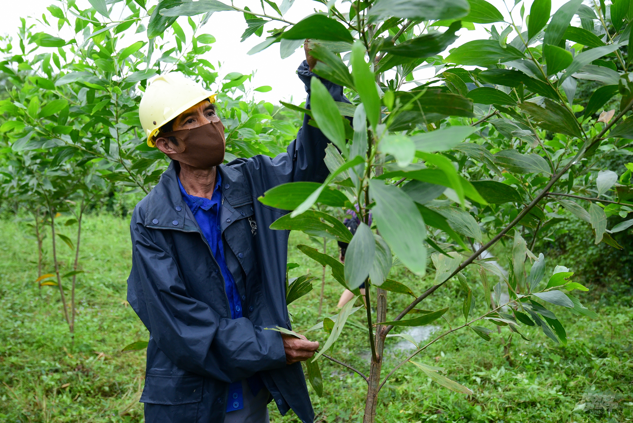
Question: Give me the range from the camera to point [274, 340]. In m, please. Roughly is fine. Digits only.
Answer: 1.8

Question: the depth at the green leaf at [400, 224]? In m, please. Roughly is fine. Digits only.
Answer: 1.0

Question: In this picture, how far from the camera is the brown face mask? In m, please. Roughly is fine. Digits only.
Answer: 1.9

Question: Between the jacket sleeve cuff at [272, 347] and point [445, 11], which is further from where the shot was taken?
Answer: jacket sleeve cuff at [272, 347]

